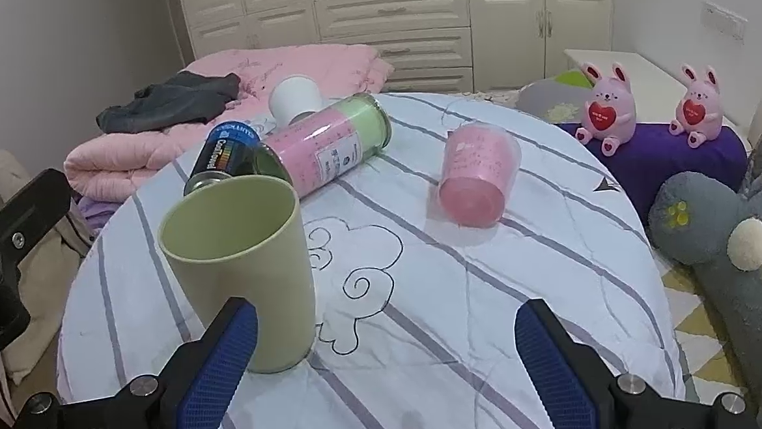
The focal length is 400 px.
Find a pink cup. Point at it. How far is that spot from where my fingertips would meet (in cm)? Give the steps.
Where the fingertips would meet: pixel (386, 310), depth ≈ 12.9 cm
Pink cup: pixel (482, 154), depth ≈ 30.9 cm
Ahead = object depth − fingertip depth = 30.9 − 12.9 = 18.0 cm
Right of the fingertips ≈ 7.7 cm
Down from the fingertips ≈ -7.2 cm
Total distance = √(ahead² + right² + down²) = √(18.0² + 7.7² + (-7.2)²) = 20.9 cm
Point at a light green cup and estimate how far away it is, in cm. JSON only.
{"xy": [233, 240], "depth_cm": 23.9}
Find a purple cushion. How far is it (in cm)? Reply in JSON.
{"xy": [656, 154], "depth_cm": 64.8}
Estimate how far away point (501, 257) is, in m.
0.287
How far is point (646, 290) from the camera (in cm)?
24.2
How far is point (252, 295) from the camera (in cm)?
18.2
